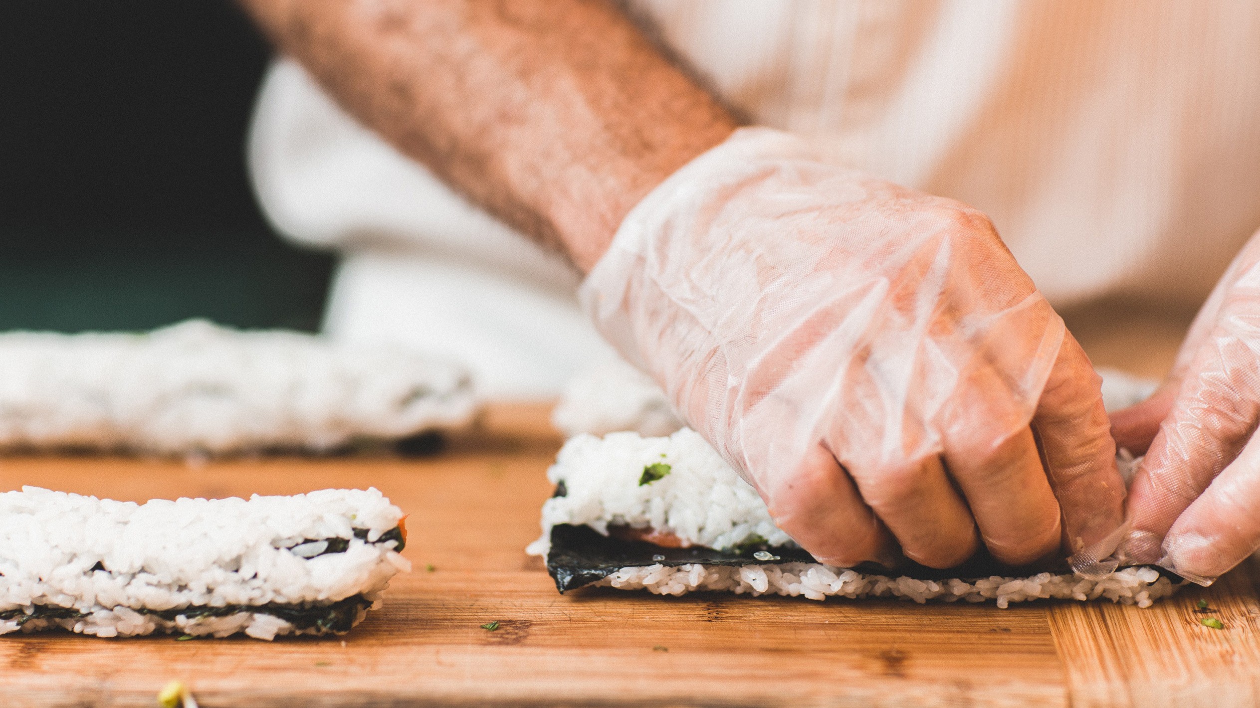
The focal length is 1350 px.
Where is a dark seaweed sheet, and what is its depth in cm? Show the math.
Position in the image: (618, 555)
Edges: (547, 555), (1177, 580)
Size in the image = √((1177 − 547)² + (580 − 555)²) = 630 px
Real size ≈ 19.0 cm
Distance from the camera = focal length × real size / size in the image = 1350 × 19.0 / 630 = 40.7 cm
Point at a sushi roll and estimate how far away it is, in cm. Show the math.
Position in the image: (740, 539)
Edges: (548, 504), (1168, 595)
Size in the image = √((1168 − 548)² + (595 − 504)²) = 627 px
Real size ≈ 19.2 cm
Distance from the camera = focal length × real size / size in the image = 1350 × 19.2 / 627 = 41.3 cm
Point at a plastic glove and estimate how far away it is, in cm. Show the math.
Position in the image: (861, 359)
Edges: (638, 208), (1118, 525)
Size in the image = √((1118 − 638)² + (525 − 208)²) = 575 px
Real size ≈ 16.0 cm
Distance from the camera = focal length × real size / size in the image = 1350 × 16.0 / 575 = 37.6 cm
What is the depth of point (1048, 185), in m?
0.563
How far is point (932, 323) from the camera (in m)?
0.366
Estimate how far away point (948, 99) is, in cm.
55.3
